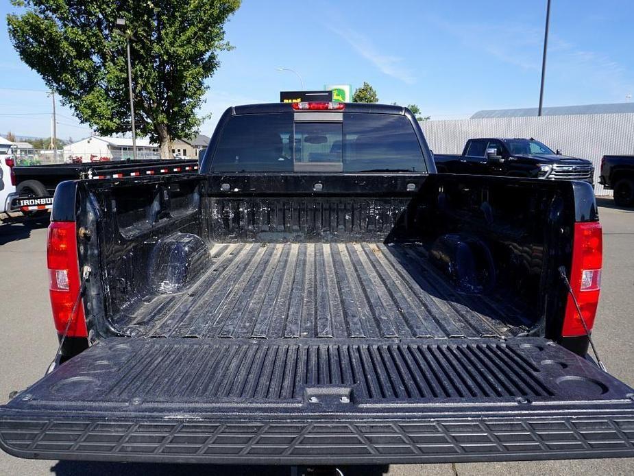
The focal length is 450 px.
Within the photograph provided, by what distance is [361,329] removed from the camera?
238cm

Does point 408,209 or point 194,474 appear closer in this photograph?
point 194,474

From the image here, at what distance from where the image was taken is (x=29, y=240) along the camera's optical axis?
10.5m

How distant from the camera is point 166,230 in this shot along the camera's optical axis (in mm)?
3070

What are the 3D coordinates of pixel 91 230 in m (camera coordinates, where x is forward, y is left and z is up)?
(2.12, 1.08, 0.04)

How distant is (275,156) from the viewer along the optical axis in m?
4.12

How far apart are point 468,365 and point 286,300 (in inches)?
47.4

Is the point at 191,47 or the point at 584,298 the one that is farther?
the point at 191,47

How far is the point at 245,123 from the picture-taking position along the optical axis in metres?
4.09

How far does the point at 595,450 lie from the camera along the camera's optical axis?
1461 mm

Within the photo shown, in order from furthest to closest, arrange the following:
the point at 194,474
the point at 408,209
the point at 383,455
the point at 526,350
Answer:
the point at 408,209 > the point at 194,474 > the point at 526,350 > the point at 383,455

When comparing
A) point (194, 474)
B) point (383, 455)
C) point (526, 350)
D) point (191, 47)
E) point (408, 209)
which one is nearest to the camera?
point (383, 455)

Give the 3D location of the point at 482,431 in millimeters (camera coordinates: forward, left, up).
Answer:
(1500, -557, -652)

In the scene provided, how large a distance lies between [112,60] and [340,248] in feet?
69.6

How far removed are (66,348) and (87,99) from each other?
21.5 metres

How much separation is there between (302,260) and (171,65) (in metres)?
21.0

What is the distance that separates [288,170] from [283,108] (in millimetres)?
563

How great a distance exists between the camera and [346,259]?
12.0 ft

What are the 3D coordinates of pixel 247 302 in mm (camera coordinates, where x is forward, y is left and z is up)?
(2742, 431, -395)

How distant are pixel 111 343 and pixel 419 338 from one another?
4.96 ft

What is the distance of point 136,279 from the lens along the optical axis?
8.55ft

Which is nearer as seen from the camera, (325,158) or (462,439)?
(462,439)

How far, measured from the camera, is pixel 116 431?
1491 millimetres
